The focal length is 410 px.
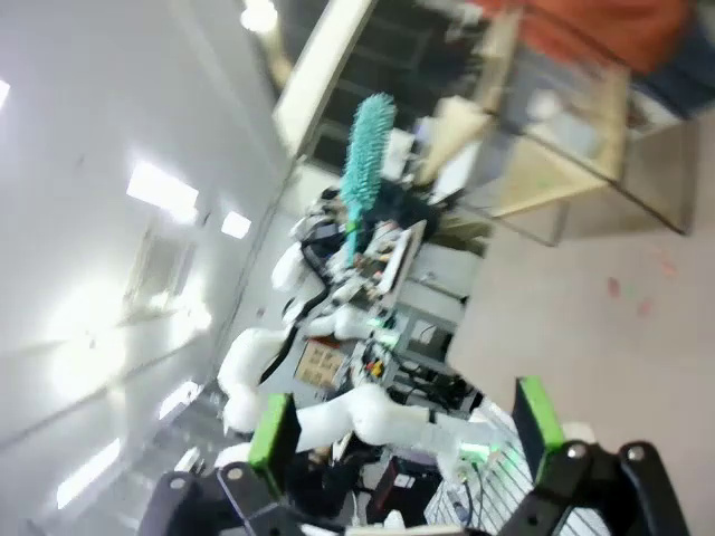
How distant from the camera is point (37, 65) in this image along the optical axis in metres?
1.093

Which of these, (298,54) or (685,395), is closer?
(685,395)

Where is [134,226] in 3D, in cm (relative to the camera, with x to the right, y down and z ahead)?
(-139.8, -34.8, 238.4)

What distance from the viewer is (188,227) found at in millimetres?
3231

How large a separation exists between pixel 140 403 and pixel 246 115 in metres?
2.880

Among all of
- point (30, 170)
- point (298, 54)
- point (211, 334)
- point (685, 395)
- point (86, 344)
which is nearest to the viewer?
point (685, 395)

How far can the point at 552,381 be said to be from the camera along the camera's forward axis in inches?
25.38

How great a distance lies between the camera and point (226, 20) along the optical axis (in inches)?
94.98

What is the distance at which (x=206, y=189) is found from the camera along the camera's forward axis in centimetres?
334.4

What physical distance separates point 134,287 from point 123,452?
157.9 cm

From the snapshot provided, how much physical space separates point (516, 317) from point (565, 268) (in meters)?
0.181

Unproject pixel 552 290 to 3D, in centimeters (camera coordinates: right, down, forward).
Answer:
(40.9, 2.2, 75.6)

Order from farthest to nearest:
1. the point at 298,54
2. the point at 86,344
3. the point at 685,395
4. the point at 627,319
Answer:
the point at 298,54 > the point at 86,344 > the point at 627,319 > the point at 685,395

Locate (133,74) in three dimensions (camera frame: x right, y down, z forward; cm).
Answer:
(-114.5, -108.7, 175.4)

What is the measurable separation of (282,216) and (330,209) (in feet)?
16.801

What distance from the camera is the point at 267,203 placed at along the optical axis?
5.560 m

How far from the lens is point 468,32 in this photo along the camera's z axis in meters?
4.690

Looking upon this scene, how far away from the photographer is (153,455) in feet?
10.527

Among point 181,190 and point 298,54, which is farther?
point 298,54

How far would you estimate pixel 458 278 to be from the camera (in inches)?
127.91

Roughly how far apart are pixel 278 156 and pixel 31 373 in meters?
4.252

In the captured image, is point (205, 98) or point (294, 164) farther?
point (294, 164)

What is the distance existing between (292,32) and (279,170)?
88.74 inches
